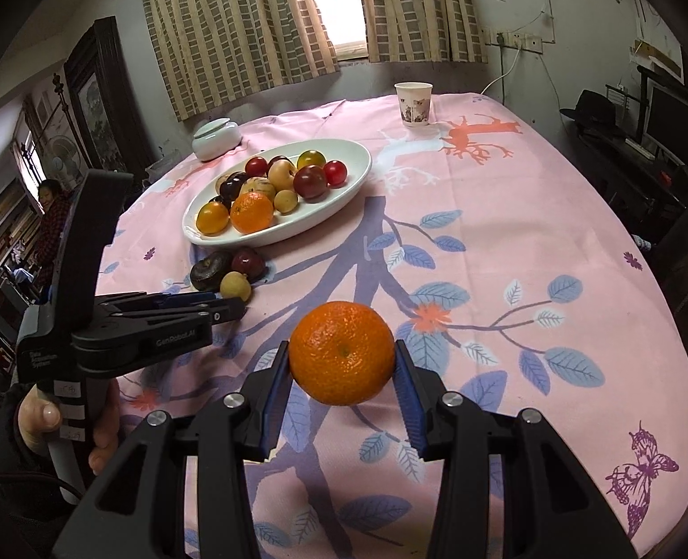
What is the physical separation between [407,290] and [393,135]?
0.348 m

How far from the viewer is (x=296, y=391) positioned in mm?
164

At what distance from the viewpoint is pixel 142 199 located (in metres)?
0.522

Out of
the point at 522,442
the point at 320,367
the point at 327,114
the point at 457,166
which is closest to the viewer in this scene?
the point at 522,442

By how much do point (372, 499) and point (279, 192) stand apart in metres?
0.294

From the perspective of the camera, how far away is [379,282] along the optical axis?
0.693 feet

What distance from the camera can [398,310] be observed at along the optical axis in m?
0.189

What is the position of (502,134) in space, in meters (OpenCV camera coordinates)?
(0.257, -0.235, 0.346)

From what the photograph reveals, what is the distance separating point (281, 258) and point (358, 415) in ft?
0.539

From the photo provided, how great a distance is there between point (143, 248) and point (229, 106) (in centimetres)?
118.6

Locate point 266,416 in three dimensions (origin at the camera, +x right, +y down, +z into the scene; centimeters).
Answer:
(-2.3, 4.1, 7.2)

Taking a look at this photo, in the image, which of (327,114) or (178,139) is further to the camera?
(178,139)

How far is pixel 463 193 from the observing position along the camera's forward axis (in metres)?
0.262

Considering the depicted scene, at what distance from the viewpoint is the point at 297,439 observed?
14.0cm

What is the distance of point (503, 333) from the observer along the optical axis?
152mm

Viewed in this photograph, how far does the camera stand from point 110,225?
10.1 centimetres

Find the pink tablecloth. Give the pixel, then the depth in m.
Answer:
(504,201), 0.236 m
